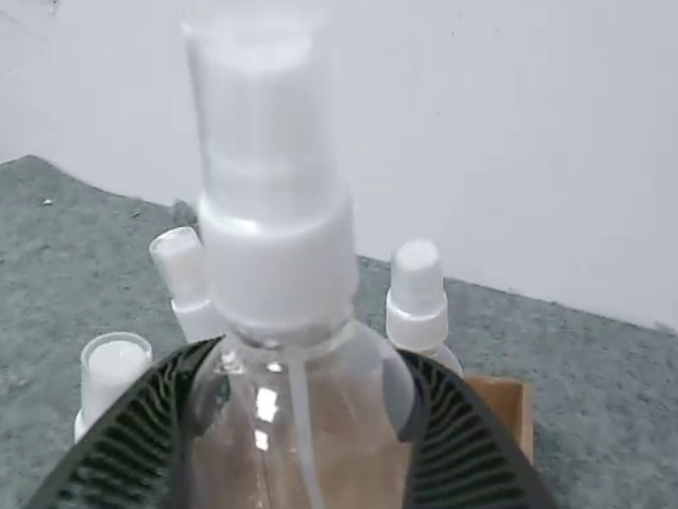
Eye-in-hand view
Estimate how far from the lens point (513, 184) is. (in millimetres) 394
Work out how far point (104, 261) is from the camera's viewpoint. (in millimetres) 460
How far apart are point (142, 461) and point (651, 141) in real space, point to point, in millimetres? 347
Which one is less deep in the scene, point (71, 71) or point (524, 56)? point (524, 56)
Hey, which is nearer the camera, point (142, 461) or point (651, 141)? point (142, 461)
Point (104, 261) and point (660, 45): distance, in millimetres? 402
